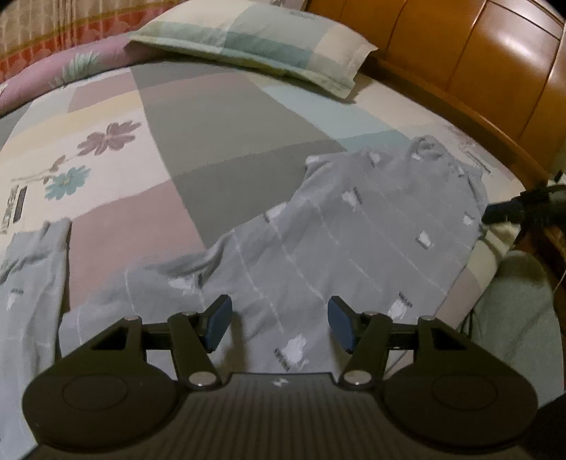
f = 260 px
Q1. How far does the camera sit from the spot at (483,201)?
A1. approx. 317 millimeters

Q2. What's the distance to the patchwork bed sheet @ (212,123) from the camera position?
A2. approx. 368 millimeters

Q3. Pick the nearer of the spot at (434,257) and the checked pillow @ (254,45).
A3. the spot at (434,257)

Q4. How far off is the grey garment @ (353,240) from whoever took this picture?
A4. approx. 250 millimeters

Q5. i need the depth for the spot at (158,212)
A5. approx. 244 millimeters

